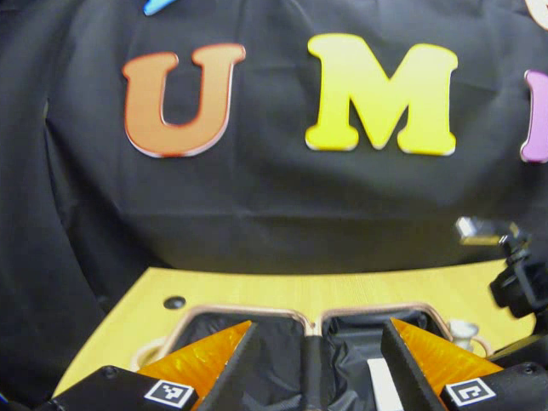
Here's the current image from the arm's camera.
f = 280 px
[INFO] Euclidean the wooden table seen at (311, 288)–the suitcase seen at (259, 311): 18.6 centimeters.
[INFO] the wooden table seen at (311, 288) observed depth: 57.1 centimeters.
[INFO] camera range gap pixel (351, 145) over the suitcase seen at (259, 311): 10.2 centimeters.
